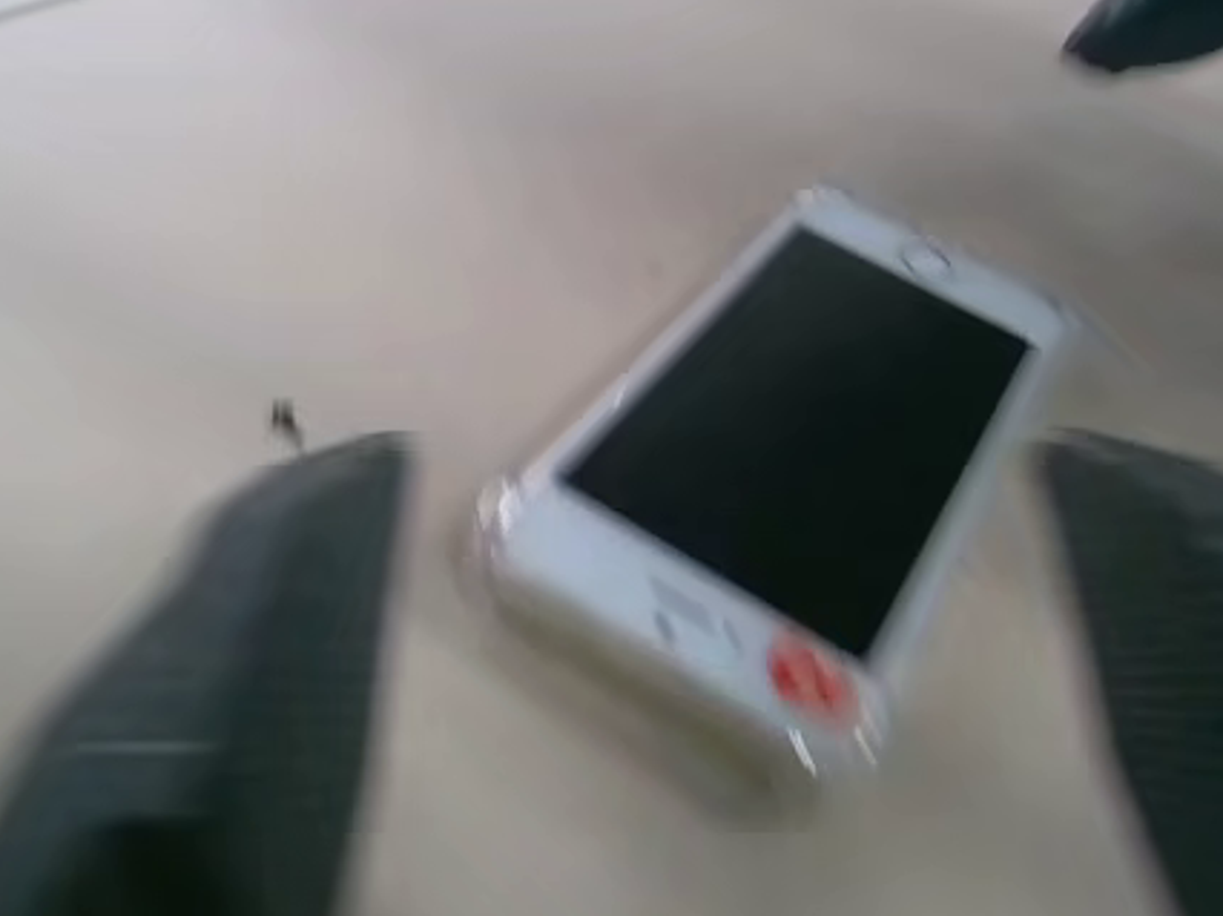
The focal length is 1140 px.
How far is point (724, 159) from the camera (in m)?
0.229
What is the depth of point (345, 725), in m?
0.079
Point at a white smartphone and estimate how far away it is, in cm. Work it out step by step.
Position in the image: (747, 526)
Edge pixels: (620, 382), (960, 549)
Size in pixels = sqrt((960 - 620)**2 + (549 - 382)**2) = 379 px
True size ~ 5.5 cm
Distance from the camera = focal length * true size / size in pixels = 1140 * 5.5 / 379 = 16.5 cm
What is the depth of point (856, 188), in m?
0.231
